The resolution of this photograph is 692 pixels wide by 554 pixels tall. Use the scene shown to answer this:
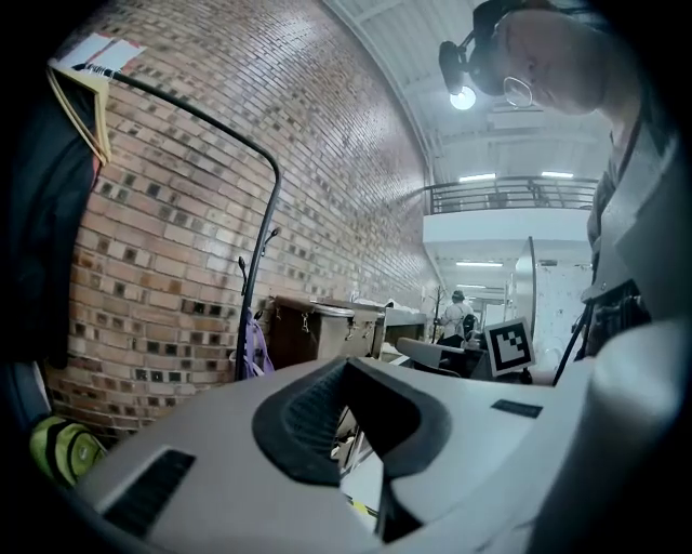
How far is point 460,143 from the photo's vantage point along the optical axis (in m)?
3.578

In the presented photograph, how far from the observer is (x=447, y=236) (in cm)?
309.1

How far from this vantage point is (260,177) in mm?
672

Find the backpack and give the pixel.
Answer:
(61, 450)

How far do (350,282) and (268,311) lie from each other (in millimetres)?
694

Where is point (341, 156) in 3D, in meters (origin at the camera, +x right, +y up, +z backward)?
(-0.056, 0.973, -1.138)

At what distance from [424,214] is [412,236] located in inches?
54.03

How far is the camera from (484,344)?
0.540ft

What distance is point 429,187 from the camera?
3.586 m

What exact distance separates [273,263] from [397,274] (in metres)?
1.697

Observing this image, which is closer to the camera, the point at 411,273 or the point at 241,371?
the point at 241,371

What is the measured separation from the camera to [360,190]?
1.369m

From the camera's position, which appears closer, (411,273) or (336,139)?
(336,139)

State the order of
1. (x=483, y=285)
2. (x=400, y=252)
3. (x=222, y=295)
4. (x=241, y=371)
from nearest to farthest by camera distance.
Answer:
1. (x=241, y=371)
2. (x=222, y=295)
3. (x=400, y=252)
4. (x=483, y=285)

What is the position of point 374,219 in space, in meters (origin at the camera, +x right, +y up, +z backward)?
(0.267, 0.585, -1.577)

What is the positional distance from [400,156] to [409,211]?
0.965 meters

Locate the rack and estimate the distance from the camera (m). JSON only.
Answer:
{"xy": [248, 294], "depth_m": 0.461}

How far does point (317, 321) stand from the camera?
1.689ft

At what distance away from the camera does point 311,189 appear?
93.6 cm
